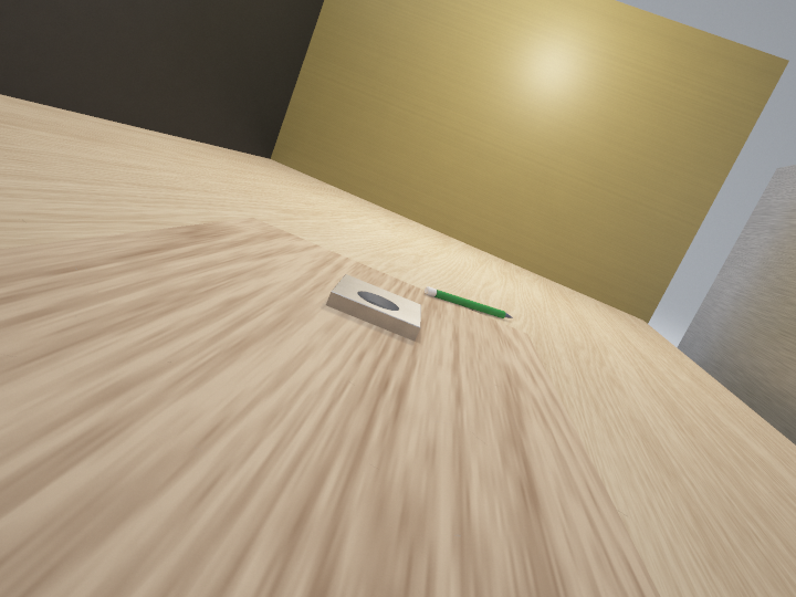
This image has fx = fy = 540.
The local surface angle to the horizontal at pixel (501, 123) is 90 degrees.
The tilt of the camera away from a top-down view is 77 degrees.
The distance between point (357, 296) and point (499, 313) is 23 cm.
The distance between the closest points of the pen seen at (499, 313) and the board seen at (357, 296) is 10 cm.
